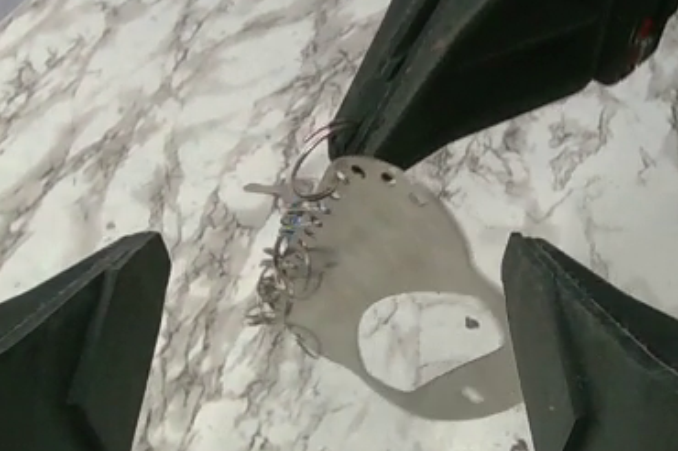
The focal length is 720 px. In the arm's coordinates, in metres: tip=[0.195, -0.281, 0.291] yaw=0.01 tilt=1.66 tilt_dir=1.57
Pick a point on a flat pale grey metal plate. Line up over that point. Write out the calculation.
Flat pale grey metal plate: pixel (396, 266)
Where the gripper would land: below the picture
Error right in the picture ≈ 0.010 m
Error up in the picture ≈ 0.024 m
Picture right, in the arm's axes = (cos(yaw), sin(yaw)) = (cos(0.01), sin(0.01)) = (1.000, 0.010)
Picture up, in the arm's axes = (-sin(yaw), cos(yaw)) = (-0.010, 1.000)
Move = error right × picture right + error up × picture up = 0.010 × (1.000, 0.010) + 0.024 × (-0.010, 1.000) = (0.010, 0.024) m
New position = tip + move = (0.195, -0.281) + (0.010, 0.024) = (0.205, -0.257) m
Distance to move = √(0.010² + 0.024²) = 0.026 m
Lined up before the move (within 0.02 m)? 0.026 ≥ 0.02, so no
